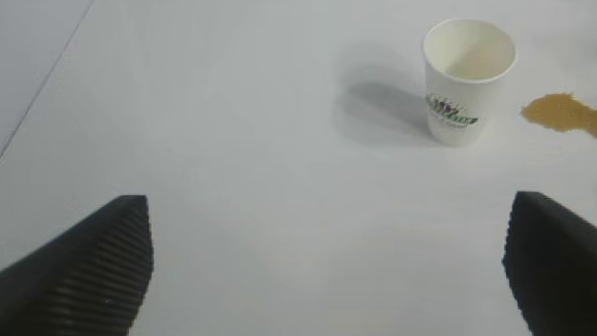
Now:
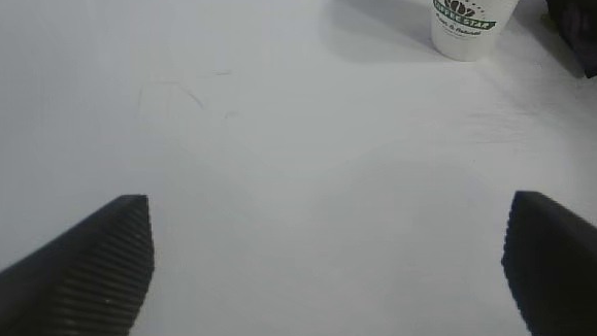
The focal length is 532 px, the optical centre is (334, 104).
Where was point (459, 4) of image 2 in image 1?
[445, 105]
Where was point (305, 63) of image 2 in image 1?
[320, 147]
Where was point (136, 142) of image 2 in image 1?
[176, 215]
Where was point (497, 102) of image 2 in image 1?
[483, 185]
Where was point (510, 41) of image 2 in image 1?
[497, 132]
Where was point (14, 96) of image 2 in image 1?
[78, 173]
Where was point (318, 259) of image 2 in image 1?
[325, 320]
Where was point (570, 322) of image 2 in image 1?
on the gripper
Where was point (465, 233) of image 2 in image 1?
[451, 301]
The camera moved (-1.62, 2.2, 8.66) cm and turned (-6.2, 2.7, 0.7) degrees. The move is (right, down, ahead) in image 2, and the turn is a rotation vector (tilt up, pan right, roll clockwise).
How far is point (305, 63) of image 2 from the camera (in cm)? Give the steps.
Same point in image 1: (320, 147)
Lens distortion: small
Corrected for the turn = (320, 147) rotated by (6.2, -2.7, -0.7) degrees = (295, 90)
Parallax in y = 90 - 63 = 27 px
Pixels from centre = 90 - 104 = -14 px
Depth = (focal length * move down - pixels from centre * move ahead) / parallax = (532 * 2.2 - (-14) * 8.66) / 27 = (1170.4 - (-121.24)) / 27 = 1291.64 / 27 = 47.8 cm
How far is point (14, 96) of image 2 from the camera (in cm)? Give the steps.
Same point in image 1: (78, 173)
Lens distortion: small
Corrected for the turn = (78, 173) rotated by (6.2, -2.7, -0.7) degrees = (49, 119)
Parallax in x = 49 - 14 = 35 px
Pixels from centre = 49 - 334 = -285 px
Depth = (focal length * move right - pixels from centre * move ahead) / parallax = (532 * (-1.62) - (-285) * 8.66) / 35 = (-861.84 - (-2468.1)) / 35 = 1606.26 / 35 = 45.9 cm
